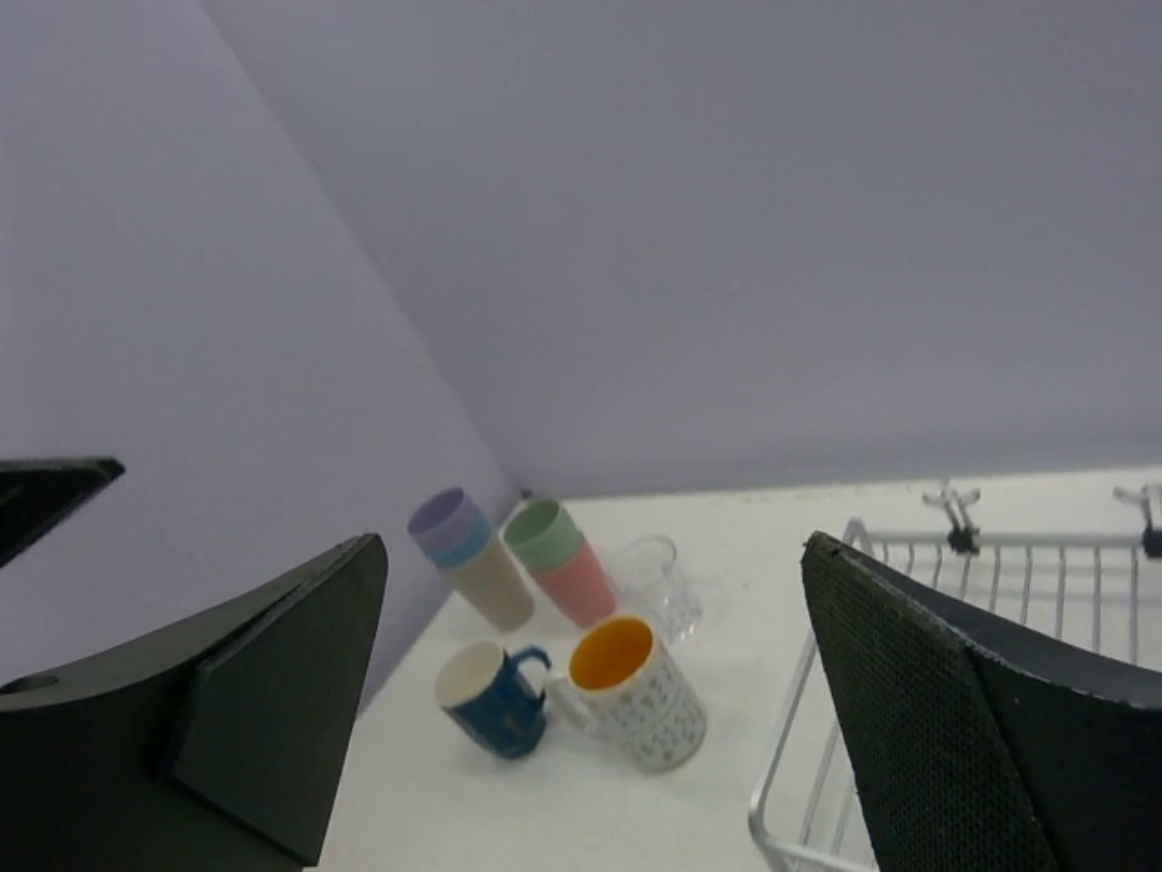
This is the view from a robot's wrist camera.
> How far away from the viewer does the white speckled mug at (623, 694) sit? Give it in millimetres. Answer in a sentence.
From the viewpoint of this photo, the white speckled mug at (623, 694) is 592 mm away.
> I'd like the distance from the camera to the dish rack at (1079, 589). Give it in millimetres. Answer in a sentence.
The dish rack at (1079, 589) lies at roughly 593 mm from the camera.
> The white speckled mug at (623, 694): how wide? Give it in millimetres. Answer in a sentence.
The width of the white speckled mug at (623, 694) is 100 mm.
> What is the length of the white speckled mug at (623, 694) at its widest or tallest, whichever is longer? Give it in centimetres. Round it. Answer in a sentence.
The true length of the white speckled mug at (623, 694), not its pixel size, is 14 cm.
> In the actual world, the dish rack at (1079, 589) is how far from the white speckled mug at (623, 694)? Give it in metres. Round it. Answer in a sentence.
Measured point to point, the dish rack at (1079, 589) and the white speckled mug at (623, 694) are 0.39 m apart.
